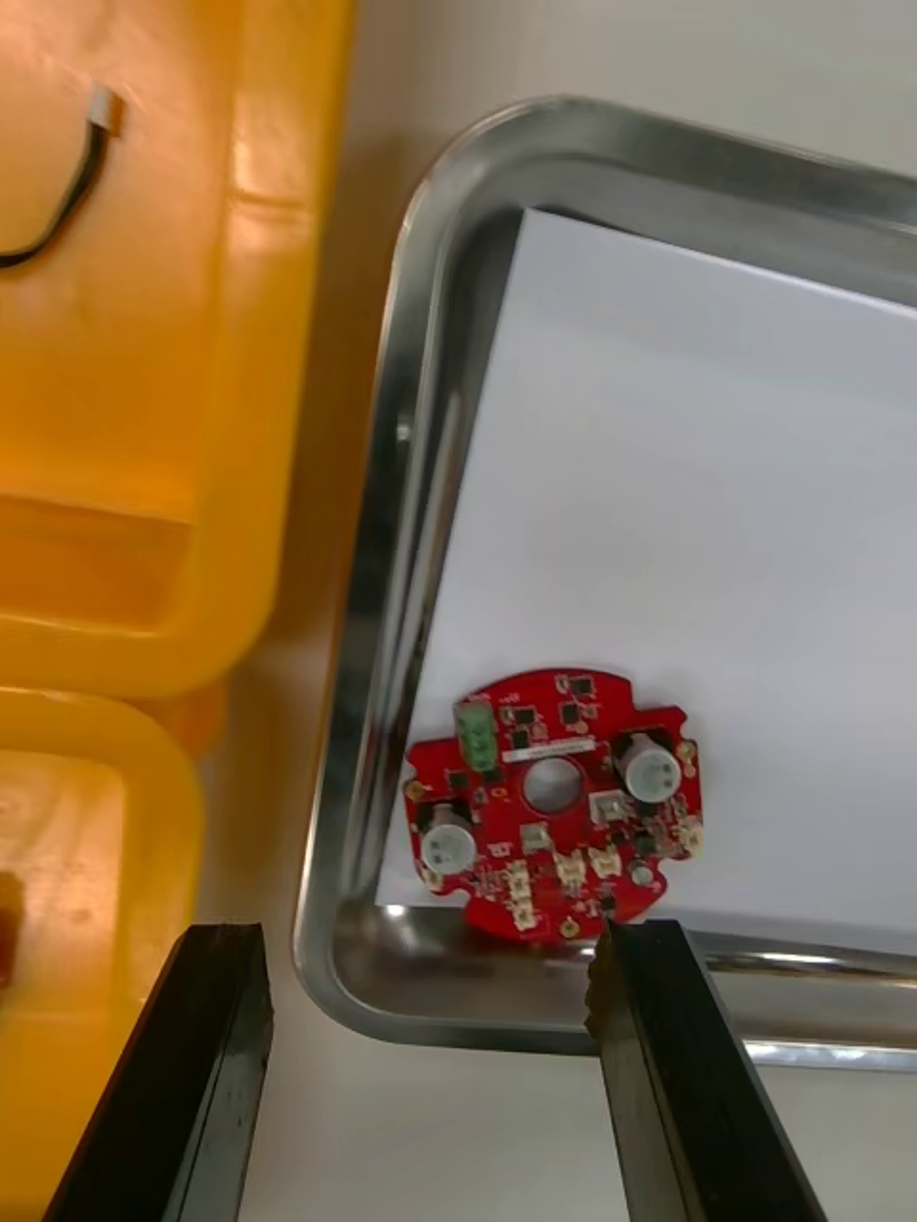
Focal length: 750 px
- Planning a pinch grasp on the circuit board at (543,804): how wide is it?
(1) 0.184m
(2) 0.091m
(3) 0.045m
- (2) 0.091m
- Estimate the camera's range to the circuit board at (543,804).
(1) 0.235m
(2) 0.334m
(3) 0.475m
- (1) 0.235m
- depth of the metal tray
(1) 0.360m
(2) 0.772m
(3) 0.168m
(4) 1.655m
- (3) 0.168m
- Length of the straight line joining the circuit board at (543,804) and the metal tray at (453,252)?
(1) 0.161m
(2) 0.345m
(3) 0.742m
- (1) 0.161m
